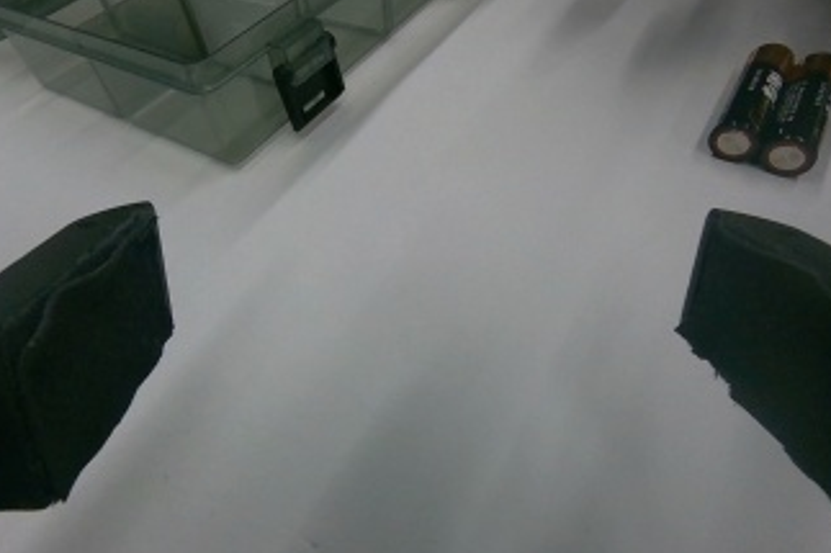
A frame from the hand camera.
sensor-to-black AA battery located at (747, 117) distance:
6.6 inches
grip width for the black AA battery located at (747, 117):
0.5 inches
